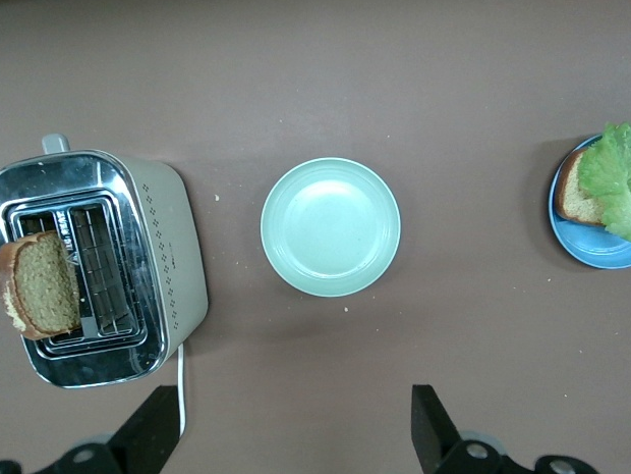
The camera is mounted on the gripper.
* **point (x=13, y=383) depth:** 617 mm
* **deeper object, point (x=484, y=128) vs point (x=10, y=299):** Point (x=484, y=128)
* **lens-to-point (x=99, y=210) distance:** 424 mm
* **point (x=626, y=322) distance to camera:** 598 mm
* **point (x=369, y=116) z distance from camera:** 568 mm
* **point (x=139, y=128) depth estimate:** 573 mm
